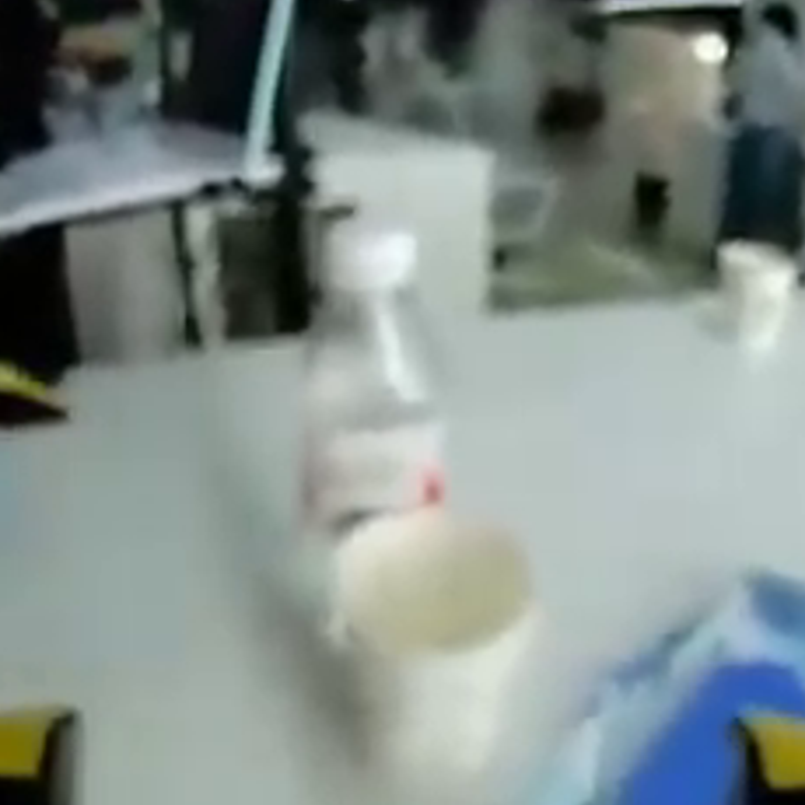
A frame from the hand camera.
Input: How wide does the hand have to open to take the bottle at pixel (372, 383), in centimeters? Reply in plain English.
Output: The real-world width of the bottle at pixel (372, 383) is close to 4.6 cm.
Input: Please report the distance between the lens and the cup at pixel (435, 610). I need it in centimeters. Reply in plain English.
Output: Seen from the camera, the cup at pixel (435, 610) lies at a depth of 27.0 cm.
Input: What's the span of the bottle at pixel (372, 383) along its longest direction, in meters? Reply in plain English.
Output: The estimate for the length of the bottle at pixel (372, 383) is 0.103 m.
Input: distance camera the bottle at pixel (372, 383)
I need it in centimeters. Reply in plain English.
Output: Seen from the camera, the bottle at pixel (372, 383) lies at a depth of 25.6 cm.
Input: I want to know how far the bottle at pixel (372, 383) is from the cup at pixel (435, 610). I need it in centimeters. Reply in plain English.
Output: The direct distance between the bottle at pixel (372, 383) and the cup at pixel (435, 610) works out to 8.9 cm.
